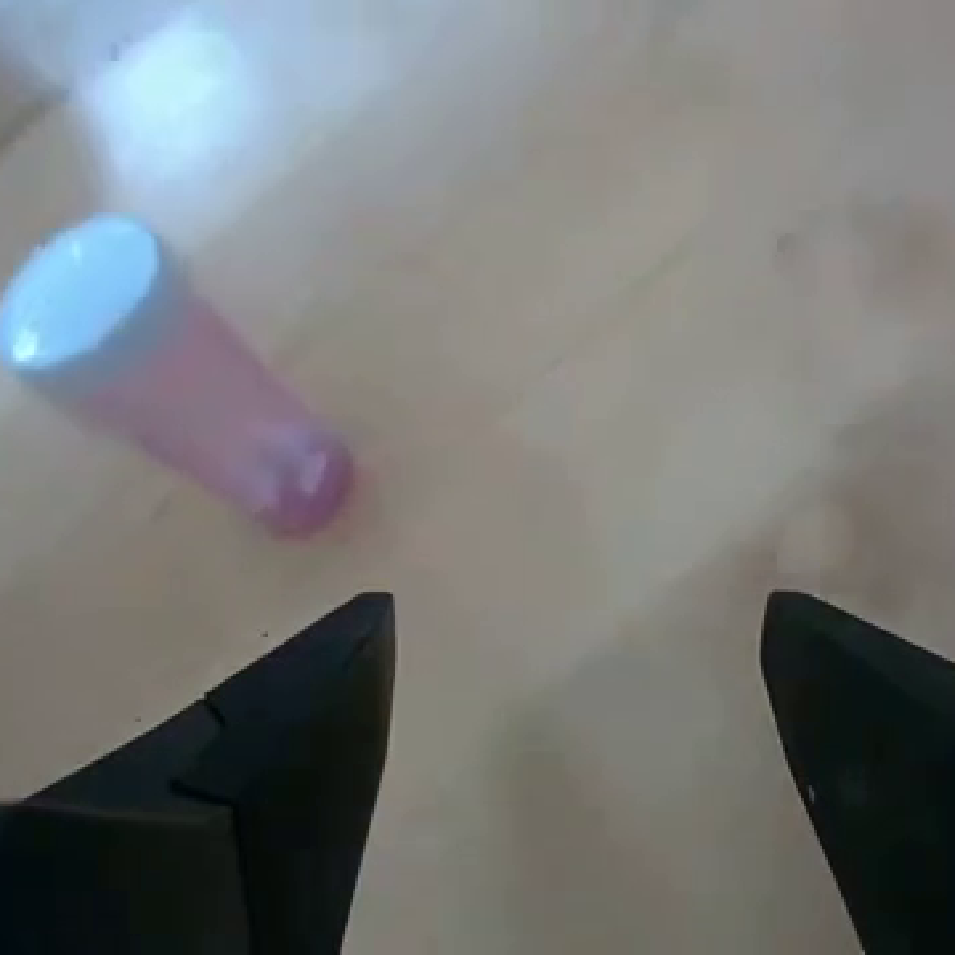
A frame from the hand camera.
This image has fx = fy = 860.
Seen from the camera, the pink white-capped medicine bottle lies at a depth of 11 centimeters.
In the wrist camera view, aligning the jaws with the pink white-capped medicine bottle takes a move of 6 centimeters to the left and 3 centimeters up.
